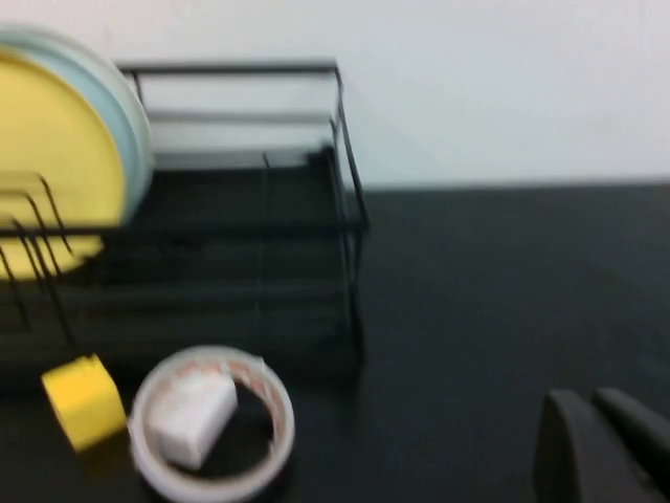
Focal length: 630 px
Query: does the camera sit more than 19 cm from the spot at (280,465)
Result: yes
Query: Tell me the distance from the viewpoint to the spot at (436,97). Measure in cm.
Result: around 67.3 cm
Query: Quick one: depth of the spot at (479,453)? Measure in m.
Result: around 0.405 m
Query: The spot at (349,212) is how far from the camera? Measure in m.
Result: around 0.616 m
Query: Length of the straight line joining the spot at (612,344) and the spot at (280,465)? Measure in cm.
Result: around 27.9 cm
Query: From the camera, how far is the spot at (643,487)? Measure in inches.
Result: around 3.3 in
